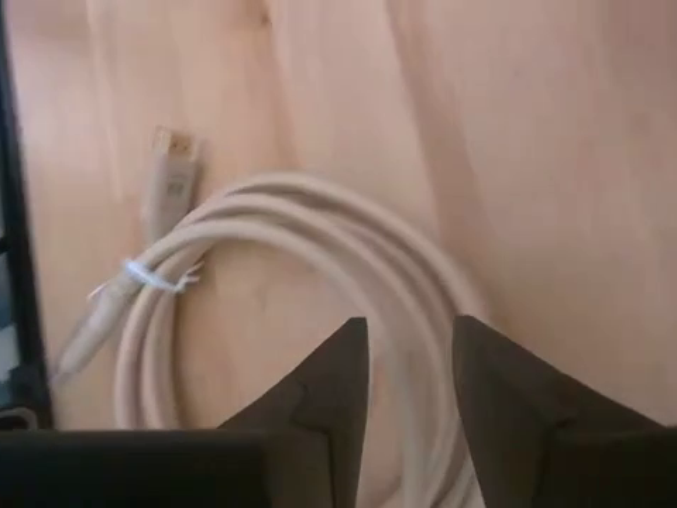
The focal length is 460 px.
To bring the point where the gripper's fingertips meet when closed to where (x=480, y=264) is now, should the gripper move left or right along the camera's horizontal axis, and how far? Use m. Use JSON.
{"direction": "right", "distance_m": 0.027}

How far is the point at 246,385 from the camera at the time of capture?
0.175 meters

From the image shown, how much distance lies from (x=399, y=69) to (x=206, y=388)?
0.140 m

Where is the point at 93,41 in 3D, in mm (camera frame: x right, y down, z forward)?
(-115, -100, 223)

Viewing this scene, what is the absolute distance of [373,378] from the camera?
149mm

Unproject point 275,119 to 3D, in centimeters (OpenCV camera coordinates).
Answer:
(-2.4, -5.2, 17.8)

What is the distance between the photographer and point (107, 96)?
8.54 inches

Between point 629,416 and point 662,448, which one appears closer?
point 662,448

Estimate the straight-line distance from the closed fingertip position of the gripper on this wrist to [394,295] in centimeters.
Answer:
4.0

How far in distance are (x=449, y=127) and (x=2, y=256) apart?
22.7cm

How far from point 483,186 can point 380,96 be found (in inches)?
1.93

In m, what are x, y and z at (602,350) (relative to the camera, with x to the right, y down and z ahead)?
(0.076, 0.028, 0.126)

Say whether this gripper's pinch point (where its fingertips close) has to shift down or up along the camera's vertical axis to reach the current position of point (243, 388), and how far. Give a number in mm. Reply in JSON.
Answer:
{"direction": "down", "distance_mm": 32}

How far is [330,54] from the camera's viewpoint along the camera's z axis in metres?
0.170

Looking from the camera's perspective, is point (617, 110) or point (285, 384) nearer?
point (285, 384)

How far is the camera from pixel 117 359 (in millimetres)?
195

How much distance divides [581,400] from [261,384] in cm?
12.9

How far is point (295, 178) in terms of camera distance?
164mm

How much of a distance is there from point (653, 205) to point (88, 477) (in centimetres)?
14.2

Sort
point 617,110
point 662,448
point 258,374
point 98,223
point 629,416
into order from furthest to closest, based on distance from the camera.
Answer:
point 98,223 > point 258,374 > point 617,110 > point 629,416 > point 662,448

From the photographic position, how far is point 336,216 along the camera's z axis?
0.159 metres

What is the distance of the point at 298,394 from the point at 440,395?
0.085 meters

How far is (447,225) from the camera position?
0.484 ft

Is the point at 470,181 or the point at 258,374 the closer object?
the point at 470,181

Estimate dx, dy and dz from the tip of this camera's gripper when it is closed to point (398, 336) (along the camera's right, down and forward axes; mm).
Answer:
(1, 7, 39)

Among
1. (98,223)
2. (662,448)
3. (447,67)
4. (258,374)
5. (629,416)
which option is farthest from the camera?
(98,223)

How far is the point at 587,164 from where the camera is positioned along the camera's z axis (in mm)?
131
